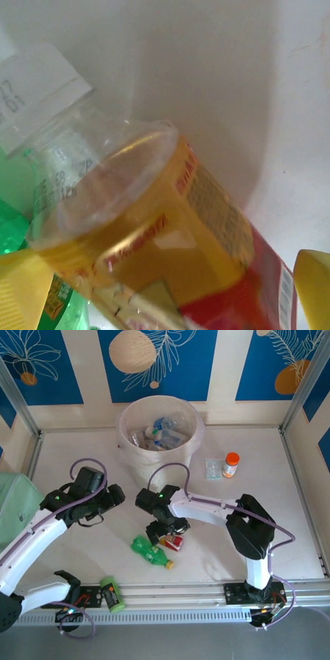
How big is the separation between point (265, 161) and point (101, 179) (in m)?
0.075

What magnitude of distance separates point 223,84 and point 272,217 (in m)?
0.072

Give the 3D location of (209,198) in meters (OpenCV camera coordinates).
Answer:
(0.014, 0.010, 0.084)

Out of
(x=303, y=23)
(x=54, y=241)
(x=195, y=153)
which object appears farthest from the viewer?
(x=195, y=153)

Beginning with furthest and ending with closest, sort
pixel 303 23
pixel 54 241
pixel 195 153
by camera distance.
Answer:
pixel 195 153 → pixel 303 23 → pixel 54 241

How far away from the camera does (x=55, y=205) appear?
75 mm

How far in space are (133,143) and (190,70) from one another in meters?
0.038

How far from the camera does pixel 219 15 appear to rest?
90mm

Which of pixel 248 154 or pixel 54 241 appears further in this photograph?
pixel 248 154

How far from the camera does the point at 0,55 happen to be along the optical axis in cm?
9.6

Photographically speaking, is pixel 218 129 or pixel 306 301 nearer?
pixel 306 301

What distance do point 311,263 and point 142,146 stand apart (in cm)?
6.4

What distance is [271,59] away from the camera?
3.84 inches

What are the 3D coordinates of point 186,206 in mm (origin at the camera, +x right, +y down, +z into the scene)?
(6, 11, 73)

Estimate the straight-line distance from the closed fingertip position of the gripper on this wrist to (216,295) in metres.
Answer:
0.022

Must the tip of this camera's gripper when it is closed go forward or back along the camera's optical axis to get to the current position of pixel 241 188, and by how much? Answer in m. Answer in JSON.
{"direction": "forward", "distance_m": 0.030}

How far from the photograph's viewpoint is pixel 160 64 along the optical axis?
9.8 cm

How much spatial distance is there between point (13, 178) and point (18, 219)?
0.85 inches

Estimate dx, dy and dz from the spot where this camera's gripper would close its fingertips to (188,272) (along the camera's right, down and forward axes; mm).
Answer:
(3, -5, -21)

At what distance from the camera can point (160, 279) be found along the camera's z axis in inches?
2.79

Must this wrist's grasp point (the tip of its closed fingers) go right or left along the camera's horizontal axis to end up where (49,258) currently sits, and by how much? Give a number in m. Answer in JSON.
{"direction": "left", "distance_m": 0.033}

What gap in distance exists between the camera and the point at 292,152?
0.379 ft

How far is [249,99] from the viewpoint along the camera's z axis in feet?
0.343

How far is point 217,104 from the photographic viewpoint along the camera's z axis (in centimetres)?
10.5

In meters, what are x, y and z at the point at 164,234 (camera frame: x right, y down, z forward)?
(0.000, 0.018, 0.070)

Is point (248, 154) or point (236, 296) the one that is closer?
point (236, 296)

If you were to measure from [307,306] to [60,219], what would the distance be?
3.22 inches
